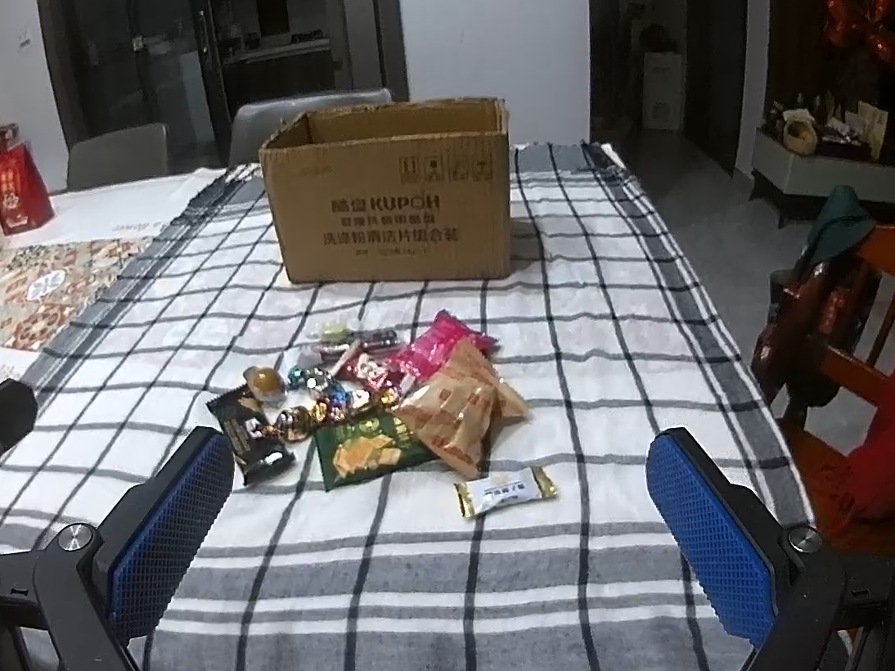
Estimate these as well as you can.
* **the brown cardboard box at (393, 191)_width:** 22.7 cm
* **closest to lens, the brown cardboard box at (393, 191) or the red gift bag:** The brown cardboard box
